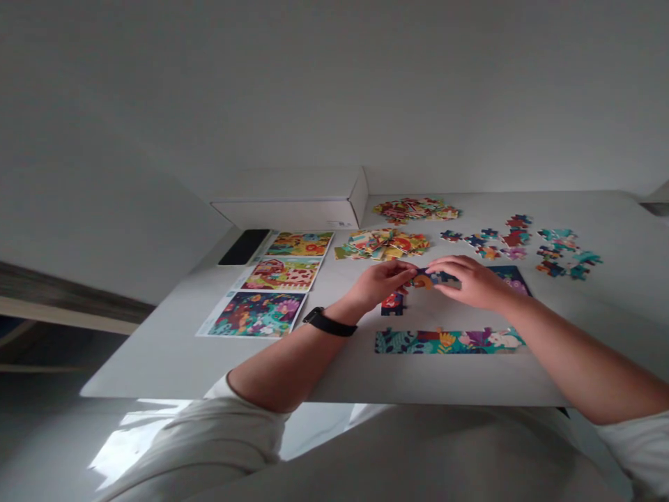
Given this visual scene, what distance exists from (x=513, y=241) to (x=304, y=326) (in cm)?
53.0

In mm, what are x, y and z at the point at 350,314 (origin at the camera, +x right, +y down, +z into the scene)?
(26, 132, 350)

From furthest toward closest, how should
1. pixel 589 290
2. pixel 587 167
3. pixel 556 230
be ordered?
1. pixel 587 167
2. pixel 556 230
3. pixel 589 290

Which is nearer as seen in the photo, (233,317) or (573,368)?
(573,368)

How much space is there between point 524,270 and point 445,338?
0.895 feet

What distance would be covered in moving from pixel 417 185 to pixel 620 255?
0.614 meters

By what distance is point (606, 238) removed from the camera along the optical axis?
0.387 metres

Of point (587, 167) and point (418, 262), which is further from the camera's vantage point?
point (587, 167)

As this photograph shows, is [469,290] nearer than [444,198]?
Yes

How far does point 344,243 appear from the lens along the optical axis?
1.974ft

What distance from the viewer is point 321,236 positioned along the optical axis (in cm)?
65.2

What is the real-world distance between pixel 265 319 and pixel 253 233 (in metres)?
0.354

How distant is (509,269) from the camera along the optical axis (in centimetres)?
40.2

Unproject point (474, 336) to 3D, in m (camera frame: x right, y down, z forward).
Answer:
(0.242, 0.202, 0.330)

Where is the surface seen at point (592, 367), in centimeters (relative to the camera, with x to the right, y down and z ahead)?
(31.1, 19.2, 18.3)

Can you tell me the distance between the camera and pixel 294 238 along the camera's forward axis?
67.7 centimetres

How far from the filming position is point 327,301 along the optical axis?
0.481m

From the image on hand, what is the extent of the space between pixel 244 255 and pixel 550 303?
0.734m

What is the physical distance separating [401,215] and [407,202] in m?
0.073

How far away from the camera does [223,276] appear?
628 mm

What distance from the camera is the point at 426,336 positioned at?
35.9cm

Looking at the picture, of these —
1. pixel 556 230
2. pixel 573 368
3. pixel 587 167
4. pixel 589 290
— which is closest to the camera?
pixel 573 368

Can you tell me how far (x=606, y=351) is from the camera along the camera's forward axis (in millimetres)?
181
